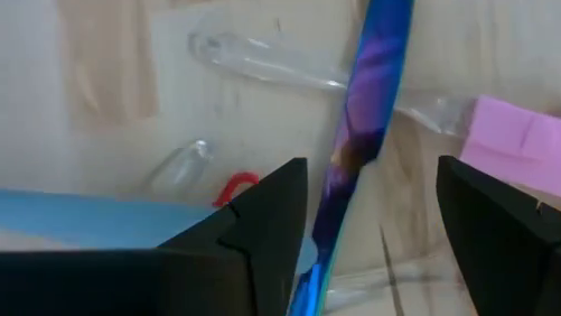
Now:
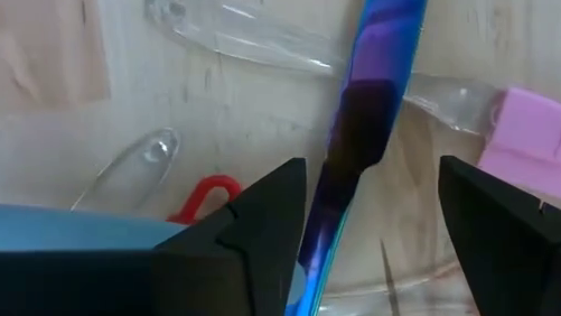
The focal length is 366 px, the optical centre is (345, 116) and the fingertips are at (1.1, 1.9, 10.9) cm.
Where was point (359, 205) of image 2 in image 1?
[360, 197]
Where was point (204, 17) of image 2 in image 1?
[235, 50]
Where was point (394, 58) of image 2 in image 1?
[385, 78]
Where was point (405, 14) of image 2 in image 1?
[393, 44]
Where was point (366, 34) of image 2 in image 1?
[362, 60]
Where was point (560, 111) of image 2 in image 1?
[522, 114]
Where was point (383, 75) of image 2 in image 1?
[377, 91]
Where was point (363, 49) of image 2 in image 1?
[360, 72]
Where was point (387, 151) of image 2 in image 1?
[382, 151]
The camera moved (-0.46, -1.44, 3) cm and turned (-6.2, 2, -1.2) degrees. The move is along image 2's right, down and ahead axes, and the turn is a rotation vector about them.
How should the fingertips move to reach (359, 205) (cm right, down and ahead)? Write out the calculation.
Same point in image 1: (360, 197)
Lens distortion: small
Without the rotation = (360, 197) rotated by (6.2, -2, 1.2) degrees = (346, 156)
Disparity in y = 156 - 205 = -49 px
Pixels from centre = 156 - 116 = 40 px
Depth = (focal length · move down - pixels from centre · move ahead) / disparity = (366 · (-1.44) - 40 · 3) / (-49) = (-527.04 - 120) / (-49) = -647.04 / (-49) = 13.2 cm
Right of the camera = (x - centre x) · depth / focal length = (359 - 345) · 13.2 / 366 = 0.5 cm
Down from the camera = (y - centre y) · depth / focal length = (205 - 116) · 13.2 / 366 = 3.2 cm
Offset = (right, down, depth) - fingertips = (0.5, 3.2, 13.2) - (1.1, 1.9, 10.9) = (-0.6, 1.3, 2.3) cm
If I closed now, would that point be between the fingertips? no
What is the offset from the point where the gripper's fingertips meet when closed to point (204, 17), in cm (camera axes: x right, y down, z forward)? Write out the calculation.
Same point in image 1: (235, 50)
Lens distortion: small
Without the rotation = (235, 50) rotated by (6.2, -2, 1.2) degrees = (220, 5)
Disparity in x = 220 - 204 = 16 px
Pixels from centre = 220 - 345 = -125 px
Depth = (focal length · move right - pixels from centre · move ahead) / disparity = (366 · (-0.46) - (-125) · 3) / 16 = (-168.36 - (-375)) / 16 = 206.64 / 16 = 12.9 cm
Right of the camera = (x - centre x) · depth / focal length = (204 - 345) · 12.9 / 366 = -5.0 cm
Down from the camera = (y - centre y) · depth / focal length = (17 - 116) · 12.9 / 366 = -3.5 cm
Offset = (right, down, depth) - fingertips = (-5.0, -3.5, 12.9) - (1.1, 1.9, 10.9) = (-6.1, -5.4, 2.0) cm
If I closed now, would that point be between the fingertips? no
